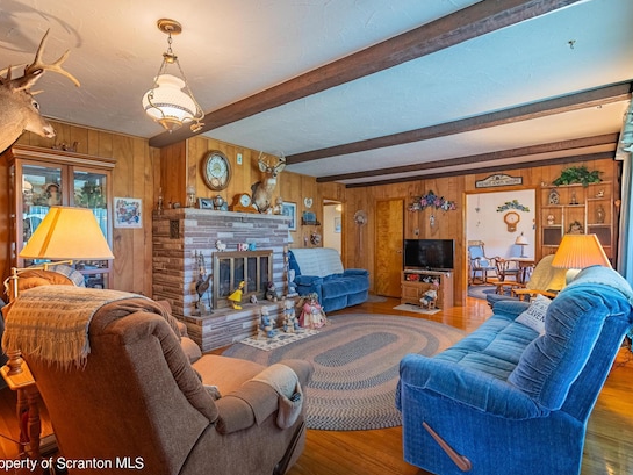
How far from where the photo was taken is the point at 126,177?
13.0 feet

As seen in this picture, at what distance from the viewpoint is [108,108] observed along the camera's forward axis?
313 centimetres

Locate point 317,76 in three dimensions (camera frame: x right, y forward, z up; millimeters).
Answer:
(5, 2423, 1181)

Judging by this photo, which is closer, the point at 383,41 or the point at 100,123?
the point at 383,41

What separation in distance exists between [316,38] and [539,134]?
342 cm

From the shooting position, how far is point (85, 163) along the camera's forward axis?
11.0 ft

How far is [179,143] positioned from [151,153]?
49cm

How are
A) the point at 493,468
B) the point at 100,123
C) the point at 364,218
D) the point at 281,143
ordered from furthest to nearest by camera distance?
the point at 364,218 → the point at 281,143 → the point at 100,123 → the point at 493,468

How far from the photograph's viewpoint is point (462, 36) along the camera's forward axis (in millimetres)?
1862

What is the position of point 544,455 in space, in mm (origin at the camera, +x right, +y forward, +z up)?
(1020, 1507, -982)

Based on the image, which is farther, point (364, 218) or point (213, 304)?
point (364, 218)

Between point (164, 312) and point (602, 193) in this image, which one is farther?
point (602, 193)

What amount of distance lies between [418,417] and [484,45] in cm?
231

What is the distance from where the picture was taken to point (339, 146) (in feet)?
15.2

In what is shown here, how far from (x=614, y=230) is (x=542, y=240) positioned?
883 mm

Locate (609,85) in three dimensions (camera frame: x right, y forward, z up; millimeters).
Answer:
(2421, 2801, 1260)

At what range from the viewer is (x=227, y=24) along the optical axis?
192cm

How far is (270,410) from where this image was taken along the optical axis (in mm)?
1439

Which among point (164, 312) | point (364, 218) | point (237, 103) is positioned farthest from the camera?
point (364, 218)

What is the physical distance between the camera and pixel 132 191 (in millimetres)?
4025

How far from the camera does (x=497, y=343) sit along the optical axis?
235cm

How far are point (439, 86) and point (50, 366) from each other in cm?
306

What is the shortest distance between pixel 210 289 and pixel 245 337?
731 mm
